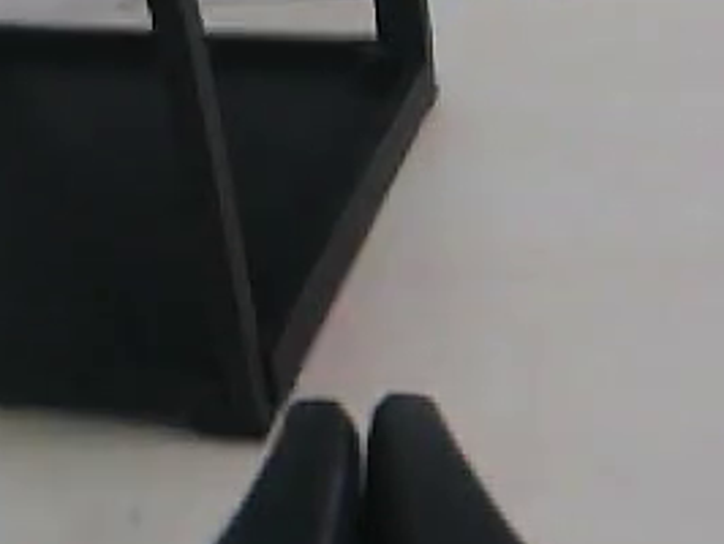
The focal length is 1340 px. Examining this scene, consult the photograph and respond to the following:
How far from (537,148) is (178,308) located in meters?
0.172

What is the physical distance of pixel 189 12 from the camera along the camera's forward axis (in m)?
0.351

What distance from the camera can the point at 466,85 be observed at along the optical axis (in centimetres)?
60.2

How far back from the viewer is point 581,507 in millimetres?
391

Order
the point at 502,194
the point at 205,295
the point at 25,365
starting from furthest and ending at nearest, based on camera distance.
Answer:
the point at 502,194, the point at 25,365, the point at 205,295

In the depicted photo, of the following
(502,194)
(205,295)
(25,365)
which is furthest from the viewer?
(502,194)

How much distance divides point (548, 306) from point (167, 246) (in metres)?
0.141

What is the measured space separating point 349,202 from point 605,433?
0.430 feet

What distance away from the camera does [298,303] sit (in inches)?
17.53

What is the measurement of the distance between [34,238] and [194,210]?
0.142 meters

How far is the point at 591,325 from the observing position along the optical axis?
0.455 metres

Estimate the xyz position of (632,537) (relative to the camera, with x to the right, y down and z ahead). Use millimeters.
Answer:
(75, 73, 381)

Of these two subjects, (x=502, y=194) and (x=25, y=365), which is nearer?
(x=25, y=365)

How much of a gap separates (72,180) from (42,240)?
42 millimetres

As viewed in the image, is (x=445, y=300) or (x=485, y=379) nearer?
(x=485, y=379)

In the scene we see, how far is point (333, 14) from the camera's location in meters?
0.683

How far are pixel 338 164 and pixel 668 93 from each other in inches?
6.08

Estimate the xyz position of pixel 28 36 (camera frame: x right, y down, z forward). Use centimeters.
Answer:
(-16.2, -11.4, 64.4)

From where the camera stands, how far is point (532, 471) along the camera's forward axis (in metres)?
0.405

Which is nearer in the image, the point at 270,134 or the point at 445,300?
the point at 445,300

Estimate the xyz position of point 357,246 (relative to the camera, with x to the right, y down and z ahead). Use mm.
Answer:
(-2, -10, 501)

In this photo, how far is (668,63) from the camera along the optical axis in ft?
1.952

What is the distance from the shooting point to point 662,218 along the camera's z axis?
1.640 ft
